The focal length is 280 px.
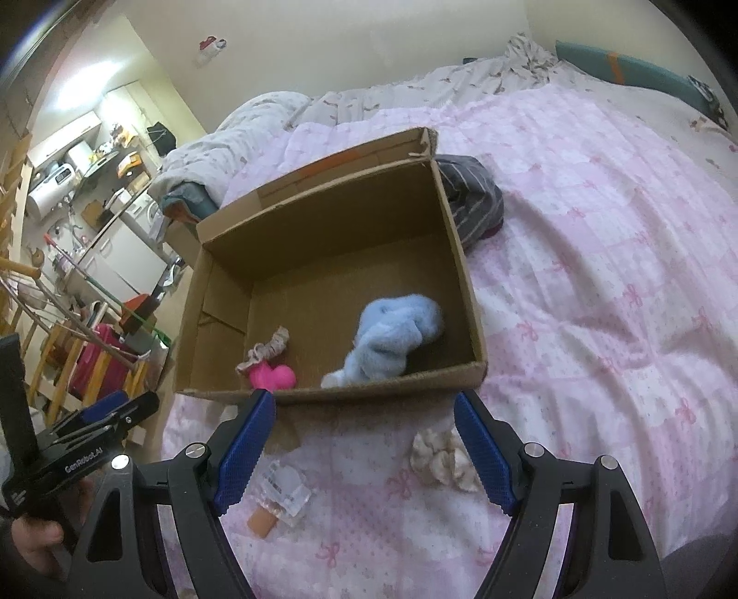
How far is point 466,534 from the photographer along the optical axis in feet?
0.488

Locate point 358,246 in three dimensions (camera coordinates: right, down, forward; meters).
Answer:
(-0.010, -0.086, 0.328)

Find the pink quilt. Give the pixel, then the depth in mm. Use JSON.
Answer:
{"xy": [600, 286], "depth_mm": 204}

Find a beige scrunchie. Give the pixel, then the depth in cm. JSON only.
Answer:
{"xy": [270, 350], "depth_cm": 28.3}

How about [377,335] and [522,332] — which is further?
[522,332]

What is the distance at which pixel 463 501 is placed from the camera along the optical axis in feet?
0.542

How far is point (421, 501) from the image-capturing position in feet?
0.583

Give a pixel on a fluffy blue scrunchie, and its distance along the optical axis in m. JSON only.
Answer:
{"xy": [392, 332], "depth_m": 0.180}

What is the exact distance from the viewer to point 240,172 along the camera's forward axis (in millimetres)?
618

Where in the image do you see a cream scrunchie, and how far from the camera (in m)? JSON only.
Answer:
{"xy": [443, 459], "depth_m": 0.167}

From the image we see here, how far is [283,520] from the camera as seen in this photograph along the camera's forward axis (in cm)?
20.0

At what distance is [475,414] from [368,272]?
244 mm

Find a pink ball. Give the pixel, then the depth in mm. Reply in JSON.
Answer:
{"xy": [272, 376], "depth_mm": 276}

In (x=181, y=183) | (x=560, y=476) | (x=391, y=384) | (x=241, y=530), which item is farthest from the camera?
(x=181, y=183)

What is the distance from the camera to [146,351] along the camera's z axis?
139.7 cm

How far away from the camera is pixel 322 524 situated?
0.192 m

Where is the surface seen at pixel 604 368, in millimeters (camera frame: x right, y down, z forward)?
(192, 39, 167)

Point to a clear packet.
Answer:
[286,491]

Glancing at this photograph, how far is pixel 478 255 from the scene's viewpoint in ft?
1.014

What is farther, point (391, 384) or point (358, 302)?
point (358, 302)

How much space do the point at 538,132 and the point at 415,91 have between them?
0.609 meters

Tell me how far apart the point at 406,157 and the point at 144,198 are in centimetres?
296.2

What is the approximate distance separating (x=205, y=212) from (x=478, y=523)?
70.6cm
